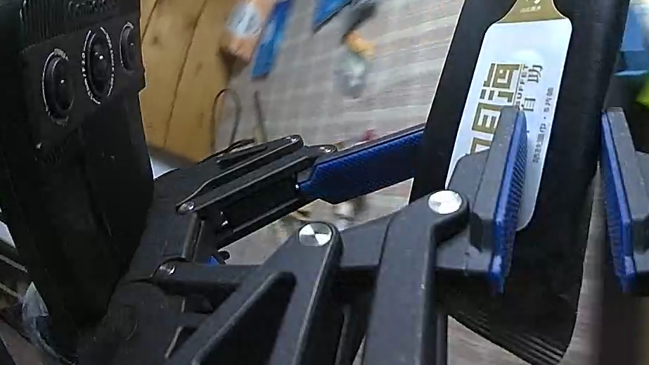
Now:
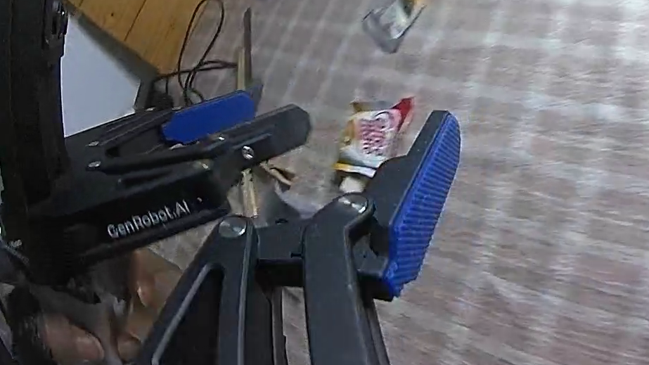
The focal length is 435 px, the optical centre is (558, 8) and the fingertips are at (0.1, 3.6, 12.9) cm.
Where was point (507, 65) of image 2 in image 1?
[433, 86]
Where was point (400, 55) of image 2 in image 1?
[362, 98]
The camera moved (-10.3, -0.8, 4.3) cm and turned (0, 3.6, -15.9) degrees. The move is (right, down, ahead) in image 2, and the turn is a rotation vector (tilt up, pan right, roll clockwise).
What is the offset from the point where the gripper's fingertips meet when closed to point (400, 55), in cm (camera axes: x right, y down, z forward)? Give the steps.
Same point in image 1: (362, 98)
Lens distortion: too large to triangulate
Depth by eye ≈ 32.2 cm
Right of the camera ≈ -12.4 cm
Down from the camera ≈ 3.7 cm
Offset = (right, down, depth) - fingertips = (-12.4, 3.7, 32.2) - (0.1, 3.6, 12.9) = (-12.5, 0.1, 19.3) cm
Between the fingers? no
